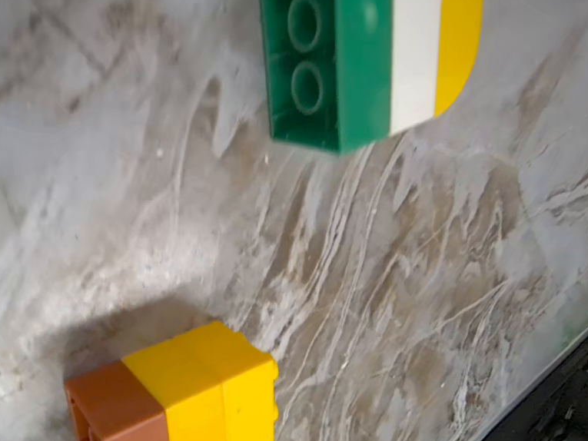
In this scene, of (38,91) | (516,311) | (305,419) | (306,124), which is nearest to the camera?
(38,91)

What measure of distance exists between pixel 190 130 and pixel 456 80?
85 millimetres

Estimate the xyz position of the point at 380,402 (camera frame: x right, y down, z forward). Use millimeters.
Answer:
(45, 92, 279)

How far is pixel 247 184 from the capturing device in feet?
0.608

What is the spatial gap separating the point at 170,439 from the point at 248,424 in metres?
0.031

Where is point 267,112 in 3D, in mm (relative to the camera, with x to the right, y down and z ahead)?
(-11, -33, 184)

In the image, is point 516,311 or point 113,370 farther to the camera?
point 516,311

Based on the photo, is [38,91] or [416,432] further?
[416,432]

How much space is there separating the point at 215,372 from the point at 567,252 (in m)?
0.299

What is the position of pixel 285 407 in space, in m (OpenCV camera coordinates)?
(-0.004, 0.080, 0.228)

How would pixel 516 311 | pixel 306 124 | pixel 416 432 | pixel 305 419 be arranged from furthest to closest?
pixel 516 311
pixel 416 432
pixel 305 419
pixel 306 124

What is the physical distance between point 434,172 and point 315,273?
0.252 ft

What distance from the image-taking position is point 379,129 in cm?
16.9

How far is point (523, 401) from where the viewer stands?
40.9cm

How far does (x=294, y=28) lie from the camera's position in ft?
0.534

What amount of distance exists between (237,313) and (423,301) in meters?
0.123

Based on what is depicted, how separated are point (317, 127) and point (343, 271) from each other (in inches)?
3.06

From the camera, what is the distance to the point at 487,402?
37.0 cm

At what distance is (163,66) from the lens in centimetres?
15.4

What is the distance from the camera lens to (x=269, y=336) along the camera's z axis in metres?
0.210

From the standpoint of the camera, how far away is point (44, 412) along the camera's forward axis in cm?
14.8

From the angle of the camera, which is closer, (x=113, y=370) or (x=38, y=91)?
(x=38, y=91)

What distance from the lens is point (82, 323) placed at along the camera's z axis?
15.2 cm
